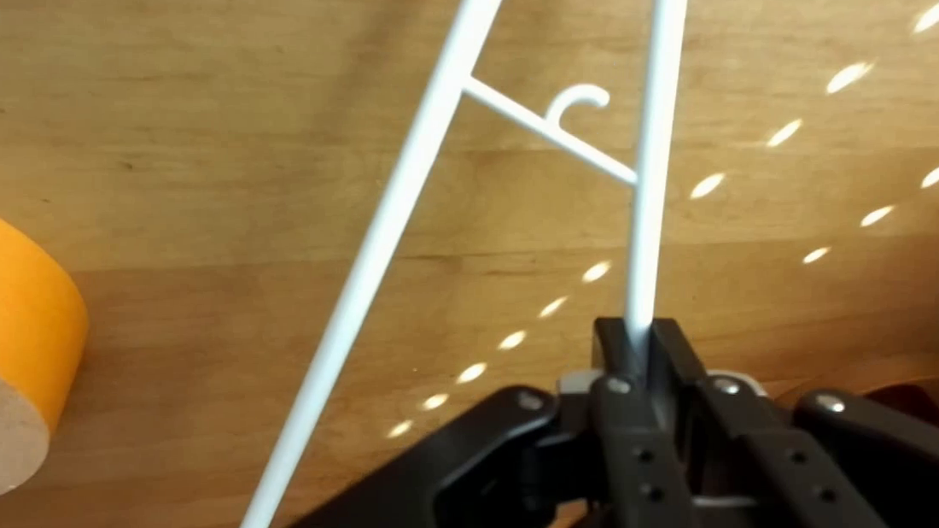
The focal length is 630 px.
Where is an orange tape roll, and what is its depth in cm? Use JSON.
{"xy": [26, 307], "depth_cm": 19.1}
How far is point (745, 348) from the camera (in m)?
0.327
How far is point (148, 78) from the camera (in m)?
0.169
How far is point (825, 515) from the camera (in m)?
0.083
